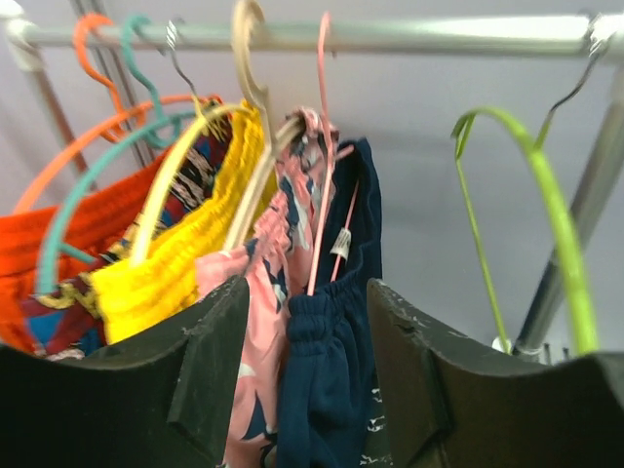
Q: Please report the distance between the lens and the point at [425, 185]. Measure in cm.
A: 55.9 cm
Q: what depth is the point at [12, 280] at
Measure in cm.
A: 30.0 cm
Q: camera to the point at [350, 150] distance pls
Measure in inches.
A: 16.5 in
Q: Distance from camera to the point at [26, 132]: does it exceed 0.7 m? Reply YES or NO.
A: NO
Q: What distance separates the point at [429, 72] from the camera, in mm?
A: 461 mm
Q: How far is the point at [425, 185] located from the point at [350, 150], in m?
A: 0.189 m
